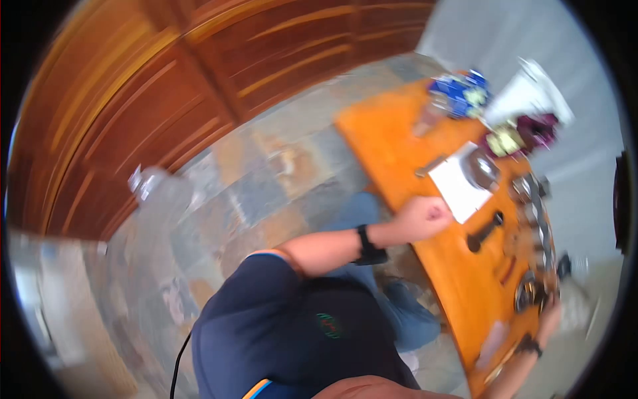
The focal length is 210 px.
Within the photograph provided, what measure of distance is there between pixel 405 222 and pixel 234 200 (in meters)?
1.058

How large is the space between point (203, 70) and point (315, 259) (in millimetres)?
1058

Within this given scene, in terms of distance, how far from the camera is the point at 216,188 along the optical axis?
45.75 inches

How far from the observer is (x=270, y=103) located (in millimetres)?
1220

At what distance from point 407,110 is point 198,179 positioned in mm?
1223

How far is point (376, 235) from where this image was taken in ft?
1.162

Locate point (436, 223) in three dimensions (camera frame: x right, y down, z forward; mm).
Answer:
(218, 39, 330)

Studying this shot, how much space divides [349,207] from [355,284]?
450mm

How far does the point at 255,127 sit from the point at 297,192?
0.503 meters

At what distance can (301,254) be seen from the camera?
1.204ft

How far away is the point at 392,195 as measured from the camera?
1.360 ft

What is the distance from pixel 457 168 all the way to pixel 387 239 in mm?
242

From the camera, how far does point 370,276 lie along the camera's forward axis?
56.7cm

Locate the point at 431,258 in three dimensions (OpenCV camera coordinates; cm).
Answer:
(24.6, 12.3, 38.4)

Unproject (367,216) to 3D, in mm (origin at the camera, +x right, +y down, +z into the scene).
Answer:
(207, 60, 837)

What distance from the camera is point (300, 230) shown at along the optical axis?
3.707ft

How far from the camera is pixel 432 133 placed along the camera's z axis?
41.7 centimetres

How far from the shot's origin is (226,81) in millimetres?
926
